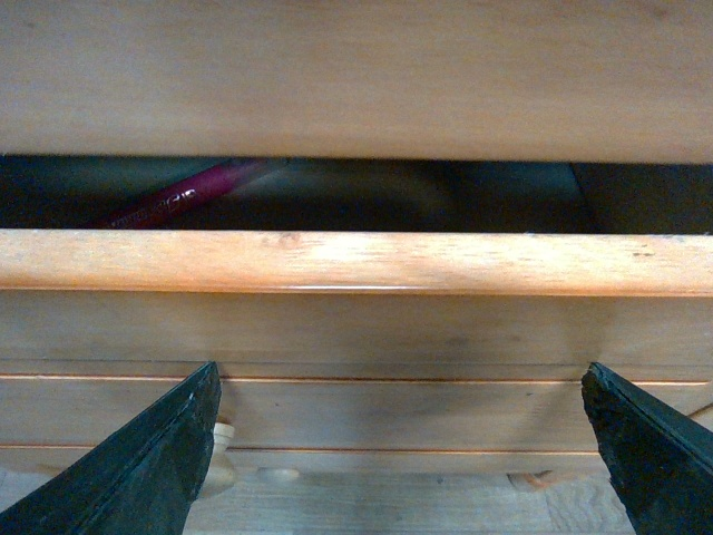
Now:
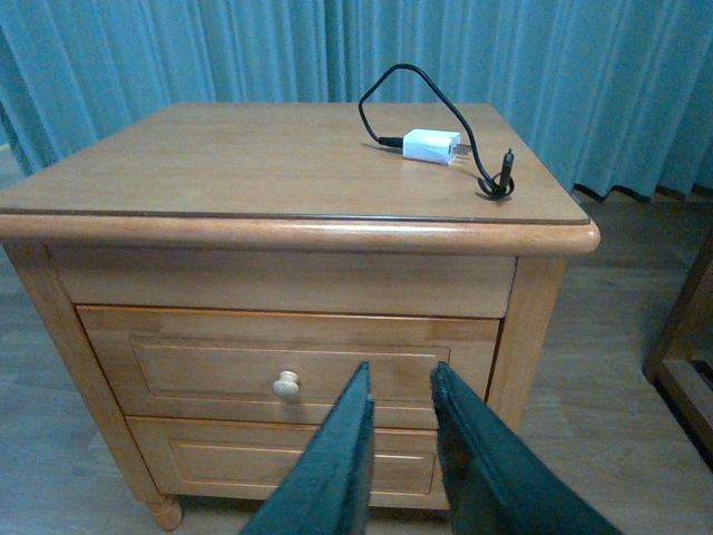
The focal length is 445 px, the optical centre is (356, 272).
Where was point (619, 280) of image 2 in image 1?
out of view
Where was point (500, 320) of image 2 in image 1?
out of view
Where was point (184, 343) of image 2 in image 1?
out of view
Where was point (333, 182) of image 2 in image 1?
out of view
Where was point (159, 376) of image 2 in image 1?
out of view
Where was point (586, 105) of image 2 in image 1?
out of view
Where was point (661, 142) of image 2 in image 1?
out of view
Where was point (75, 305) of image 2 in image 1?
out of view
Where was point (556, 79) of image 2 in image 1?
out of view
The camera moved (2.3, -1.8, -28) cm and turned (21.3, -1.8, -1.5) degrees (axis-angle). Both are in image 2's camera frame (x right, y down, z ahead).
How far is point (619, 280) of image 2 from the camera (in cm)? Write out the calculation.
Same point in image 1: out of view, so can't triangulate
Depth by eye ≈ 114.1 cm
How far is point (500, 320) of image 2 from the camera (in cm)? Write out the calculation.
Same point in image 1: out of view, so can't triangulate
Depth by eye ≈ 37.4 cm
